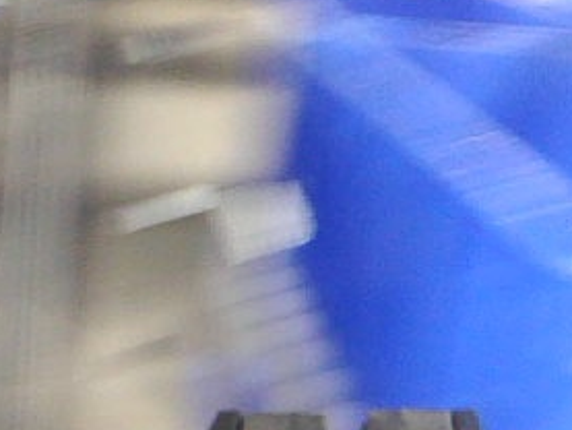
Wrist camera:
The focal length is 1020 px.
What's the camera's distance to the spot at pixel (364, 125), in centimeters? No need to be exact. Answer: 48cm.
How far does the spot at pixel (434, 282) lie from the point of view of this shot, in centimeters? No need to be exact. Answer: 41cm.
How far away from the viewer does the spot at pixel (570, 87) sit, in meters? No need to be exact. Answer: 0.72m.
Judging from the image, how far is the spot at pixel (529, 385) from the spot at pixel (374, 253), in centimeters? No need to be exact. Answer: 16cm.
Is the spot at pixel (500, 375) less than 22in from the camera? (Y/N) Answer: Y.
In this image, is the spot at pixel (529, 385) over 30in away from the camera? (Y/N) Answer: N.
